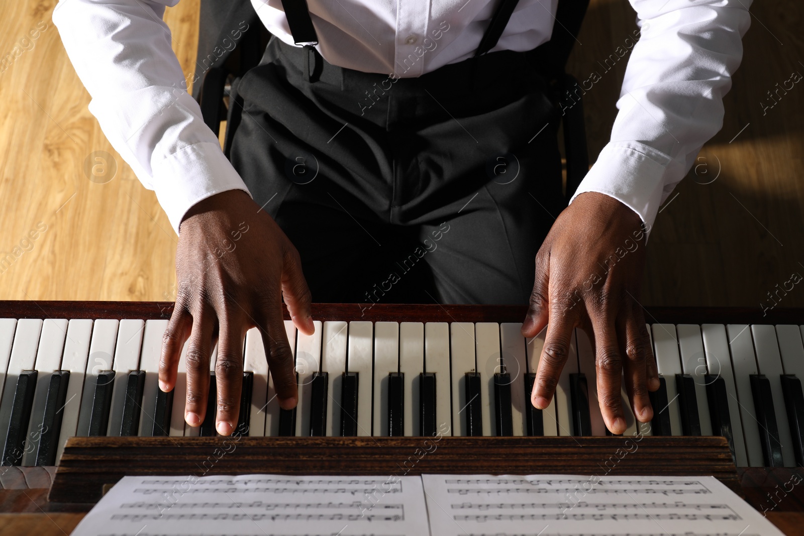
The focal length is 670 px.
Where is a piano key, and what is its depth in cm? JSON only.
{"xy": [727, 373], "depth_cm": 66.6}
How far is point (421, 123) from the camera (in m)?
0.80
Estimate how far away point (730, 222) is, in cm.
109.5
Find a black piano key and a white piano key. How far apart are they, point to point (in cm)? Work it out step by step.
Black piano key: pixel (52, 418), depth ≈ 62.6 cm
White piano key: pixel (43, 381), depth ≈ 64.2 cm
Gap in the image plane ≈ 3.6 cm
Depth gap = 64.2 - 62.6 = 1.6 cm
Straight-line distance = √(gap in the image plane² + depth gap²) = √(3.6² + 1.6²) = 3.9 cm
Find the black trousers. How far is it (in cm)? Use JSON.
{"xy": [403, 175], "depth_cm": 77.7}
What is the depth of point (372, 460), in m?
0.57
